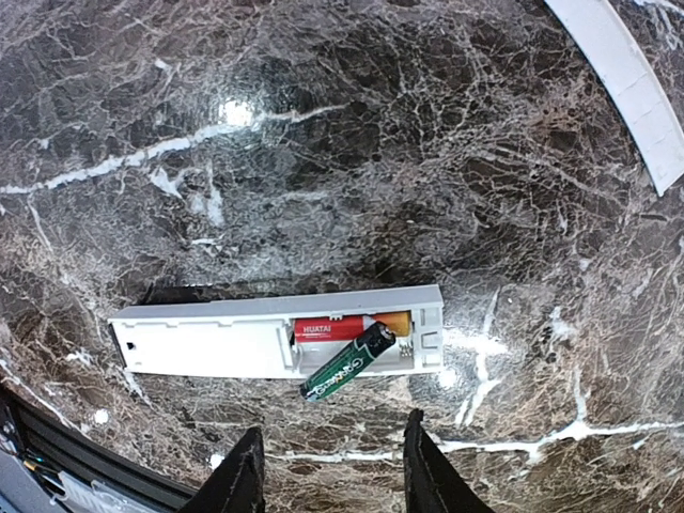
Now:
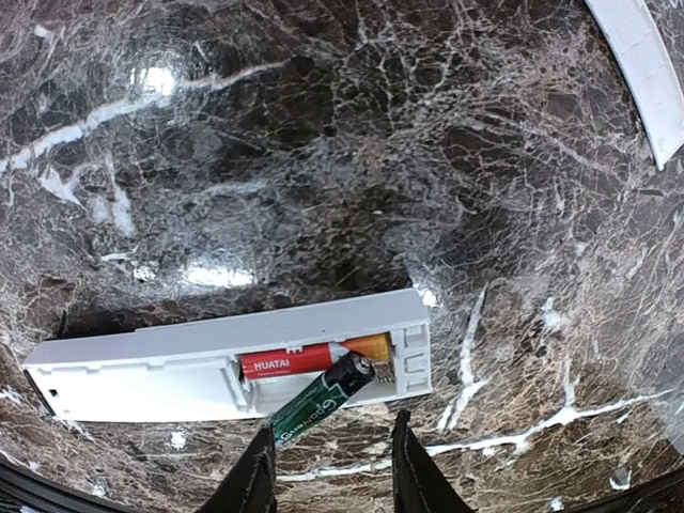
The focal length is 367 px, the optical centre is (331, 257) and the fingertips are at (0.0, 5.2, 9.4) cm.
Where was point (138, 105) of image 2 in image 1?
[236, 128]
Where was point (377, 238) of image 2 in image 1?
[409, 242]
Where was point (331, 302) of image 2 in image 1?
[370, 290]
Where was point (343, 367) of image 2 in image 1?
[371, 332]
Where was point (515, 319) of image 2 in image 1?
[525, 323]
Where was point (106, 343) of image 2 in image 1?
[185, 309]
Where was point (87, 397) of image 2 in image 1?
[160, 350]
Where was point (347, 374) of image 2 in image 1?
[373, 337]
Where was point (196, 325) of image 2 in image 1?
[261, 300]
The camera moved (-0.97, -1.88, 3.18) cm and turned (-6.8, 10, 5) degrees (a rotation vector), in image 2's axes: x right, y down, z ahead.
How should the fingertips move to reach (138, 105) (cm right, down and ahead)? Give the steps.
Same point in image 1: (236, 128)
Lens distortion: too large to triangulate
Estimated depth ≈ 9.4 cm
Right of the camera ≈ -5.9 cm
Down from the camera ≈ -4.6 cm
From the fingertips = (right, down, depth) - fingertips = (-5.9, -4.6, 9.4) - (0.0, 5.2, 9.4) = (-5.9, -9.8, 0.0) cm
Between the fingers? no
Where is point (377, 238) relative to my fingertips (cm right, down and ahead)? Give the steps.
Same point in image 1: (409, 242)
Lens distortion: small
Corrected for the turn = (409, 242) rotated by (6.8, -10, -5) degrees = (341, 195)
Disparity in y = 195 - 238 = -43 px
Pixels from centre = 195 - 257 = -62 px
Depth = (focal length × move down - pixels from centre × move ahead) / disparity = (367 × (-1.88) - (-62) × 3.18) / (-43) = (-689.96 - (-197.16)) / (-43) = -492.8 / (-43) = 11.5 cm
Right of the camera = (x - centre x) × depth / focal length = (377 - 331) × 11.5 / 367 = 1.4 cm
Down from the camera = (y - centre y) × depth / focal length = (238 - 257) × 11.5 / 367 = -0.6 cm
From the fingertips = (right, down, depth) - fingertips = (1.4, -0.6, 11.5) - (0.0, 5.2, 9.4) = (1.4, -5.8, 2.1) cm
Between the fingers? no
